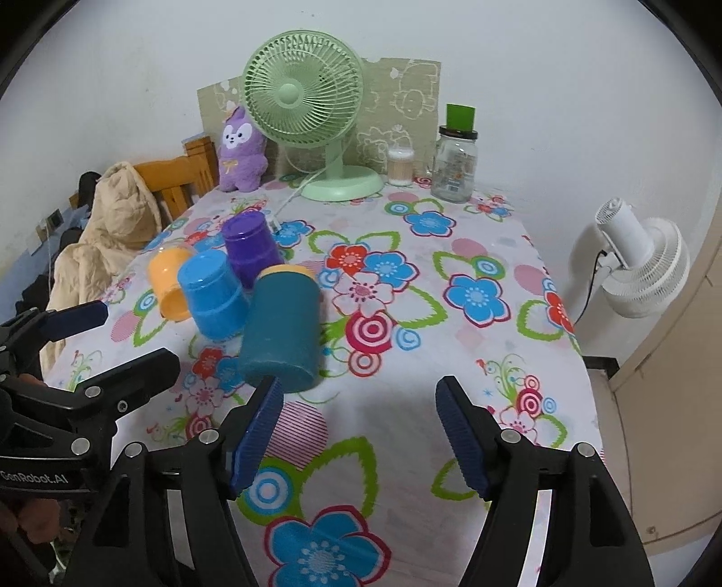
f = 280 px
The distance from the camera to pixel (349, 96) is 32.2 centimetres.
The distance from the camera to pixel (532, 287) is 30.7 centimetres.
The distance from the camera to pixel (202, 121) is 53.0 centimetres.
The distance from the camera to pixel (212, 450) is 6.5 centimetres.
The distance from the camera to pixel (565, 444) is 16.9 centimetres.
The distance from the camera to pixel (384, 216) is 43.1 centimetres.
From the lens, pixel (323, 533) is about 14.3 centimetres away.
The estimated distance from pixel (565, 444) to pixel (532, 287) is 20.5 centimetres.
